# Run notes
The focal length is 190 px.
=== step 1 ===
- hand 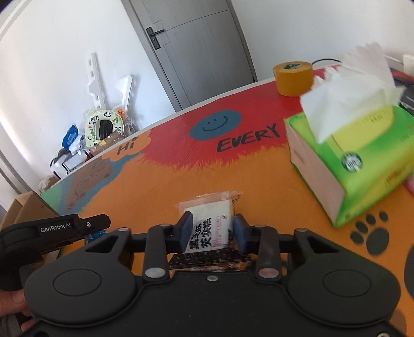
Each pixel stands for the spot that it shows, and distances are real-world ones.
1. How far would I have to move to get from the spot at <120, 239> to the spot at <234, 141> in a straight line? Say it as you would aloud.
Two hundred twenty-five millimetres
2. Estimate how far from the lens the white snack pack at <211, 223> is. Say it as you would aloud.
One hundred twenty-nine millimetres
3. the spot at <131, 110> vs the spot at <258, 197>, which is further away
The spot at <131, 110>
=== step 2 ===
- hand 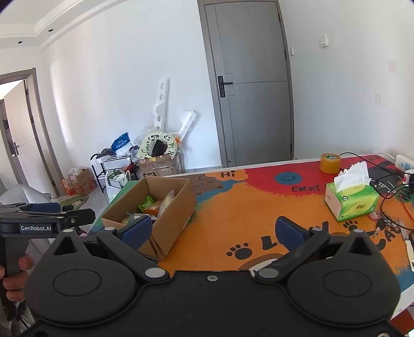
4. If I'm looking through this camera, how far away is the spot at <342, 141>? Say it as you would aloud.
One thousand sixty-four millimetres
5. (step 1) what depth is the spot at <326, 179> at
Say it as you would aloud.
One hundred twenty-six millimetres
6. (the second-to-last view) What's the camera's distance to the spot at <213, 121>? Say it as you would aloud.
Three hundred forty-six millimetres
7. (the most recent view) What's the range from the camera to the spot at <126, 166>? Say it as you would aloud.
Two thousand one hundred forty-seven millimetres
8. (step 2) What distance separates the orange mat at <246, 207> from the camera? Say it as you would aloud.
Five hundred twenty-four millimetres
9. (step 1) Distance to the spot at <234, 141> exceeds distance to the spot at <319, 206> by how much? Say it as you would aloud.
One hundred nineteen millimetres
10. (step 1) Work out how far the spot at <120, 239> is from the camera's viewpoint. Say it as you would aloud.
Seventy-eight millimetres
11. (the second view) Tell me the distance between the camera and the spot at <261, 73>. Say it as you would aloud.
One thousand eight hundred nine millimetres
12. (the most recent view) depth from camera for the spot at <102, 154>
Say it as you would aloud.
Two thousand ninety-eight millimetres
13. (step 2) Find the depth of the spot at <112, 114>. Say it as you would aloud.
Two thousand thirty-seven millimetres
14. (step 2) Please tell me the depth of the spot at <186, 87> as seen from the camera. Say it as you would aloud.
One thousand nine hundred four millimetres
